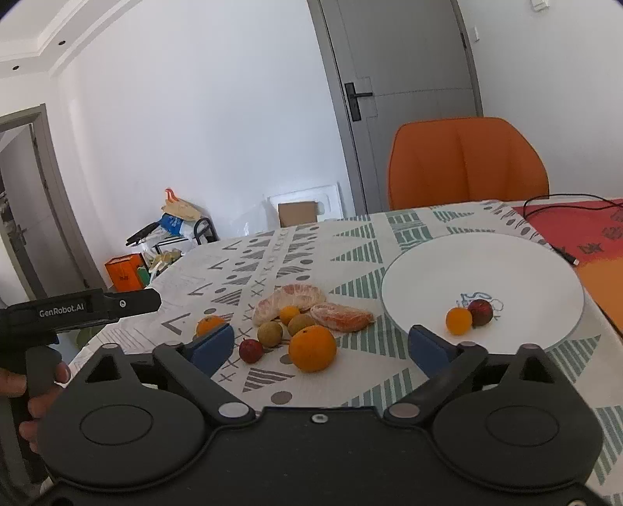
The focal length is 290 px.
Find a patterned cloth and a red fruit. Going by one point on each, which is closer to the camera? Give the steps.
Patterned cloth: pixel (350, 385), depth ≈ 22.3 cm
Red fruit: pixel (251, 350), depth ≈ 27.0 cm
Compare the depths: 22.3 < 27.0
Closer: patterned cloth
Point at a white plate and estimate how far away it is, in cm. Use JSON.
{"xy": [537, 272], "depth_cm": 24.8}
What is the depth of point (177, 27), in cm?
132.5
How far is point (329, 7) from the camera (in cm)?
121.8
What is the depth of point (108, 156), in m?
1.806
